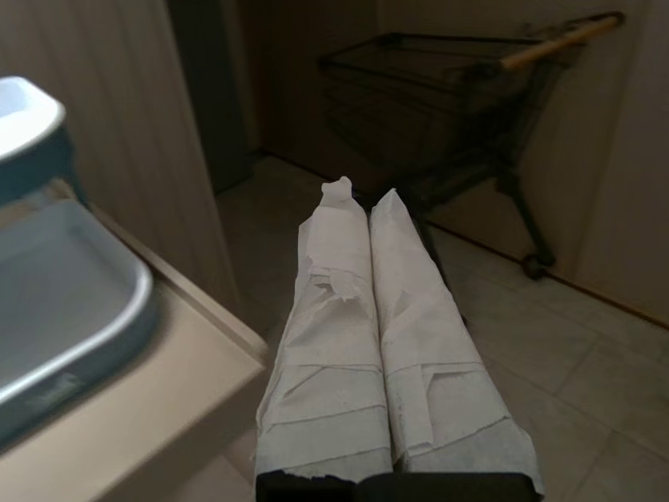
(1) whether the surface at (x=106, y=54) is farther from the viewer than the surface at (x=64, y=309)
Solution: yes
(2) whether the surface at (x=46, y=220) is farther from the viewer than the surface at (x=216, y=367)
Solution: yes
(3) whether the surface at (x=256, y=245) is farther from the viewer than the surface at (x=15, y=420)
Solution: yes
